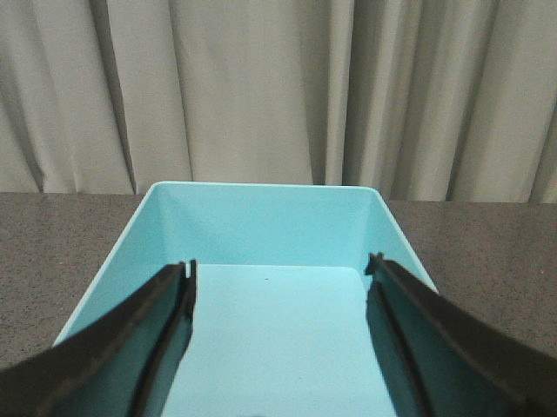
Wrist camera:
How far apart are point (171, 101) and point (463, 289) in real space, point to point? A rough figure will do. About 441 millimetres.
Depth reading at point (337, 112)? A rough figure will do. About 630 millimetres.
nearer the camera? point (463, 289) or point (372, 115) Point (463, 289).
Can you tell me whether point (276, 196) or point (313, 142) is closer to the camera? Point (276, 196).
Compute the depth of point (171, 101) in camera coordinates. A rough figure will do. About 596 millimetres.
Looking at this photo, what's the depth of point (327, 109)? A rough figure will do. About 637 millimetres.
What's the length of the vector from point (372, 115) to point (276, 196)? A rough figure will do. About 266 millimetres.
